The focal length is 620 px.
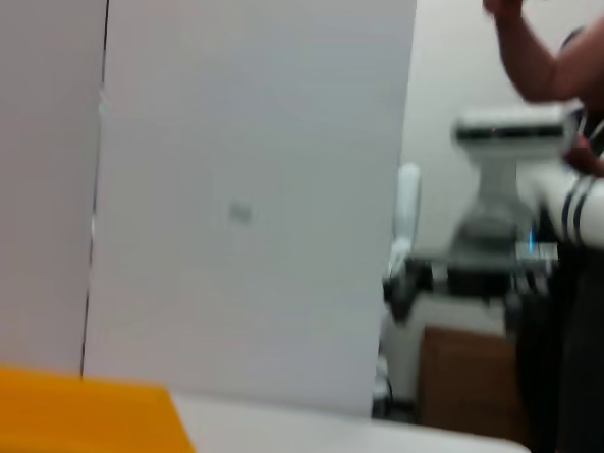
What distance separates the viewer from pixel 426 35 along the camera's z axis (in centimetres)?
278.2

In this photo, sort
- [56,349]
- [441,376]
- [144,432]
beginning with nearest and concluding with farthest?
[144,432], [56,349], [441,376]

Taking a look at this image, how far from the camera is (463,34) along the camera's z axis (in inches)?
109.24

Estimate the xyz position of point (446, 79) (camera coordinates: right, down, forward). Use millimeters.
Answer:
(638, -648, 2755)

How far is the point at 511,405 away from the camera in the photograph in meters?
2.571

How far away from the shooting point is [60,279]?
0.768m

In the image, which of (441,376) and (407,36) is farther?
(441,376)

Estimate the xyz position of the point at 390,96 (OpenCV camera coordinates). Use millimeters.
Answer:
(116, -171, 813)

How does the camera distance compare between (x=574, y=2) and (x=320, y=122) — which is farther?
(x=574, y=2)

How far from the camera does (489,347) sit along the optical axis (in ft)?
8.823

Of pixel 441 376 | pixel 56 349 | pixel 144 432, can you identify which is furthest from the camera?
pixel 441 376

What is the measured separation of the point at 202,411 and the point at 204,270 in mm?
185

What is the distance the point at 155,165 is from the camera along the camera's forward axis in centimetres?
83.8

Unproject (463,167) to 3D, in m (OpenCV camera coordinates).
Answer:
(0.719, -0.263, 2.765)

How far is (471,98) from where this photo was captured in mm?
2749

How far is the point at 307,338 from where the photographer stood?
843mm

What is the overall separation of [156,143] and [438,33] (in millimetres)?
2233

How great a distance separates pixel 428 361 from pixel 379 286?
1.908 m

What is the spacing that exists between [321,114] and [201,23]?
19.8 centimetres

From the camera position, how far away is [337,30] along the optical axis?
0.813 meters

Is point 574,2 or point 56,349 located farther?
point 574,2

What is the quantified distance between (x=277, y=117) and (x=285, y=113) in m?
0.012

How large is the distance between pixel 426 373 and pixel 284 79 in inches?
80.86
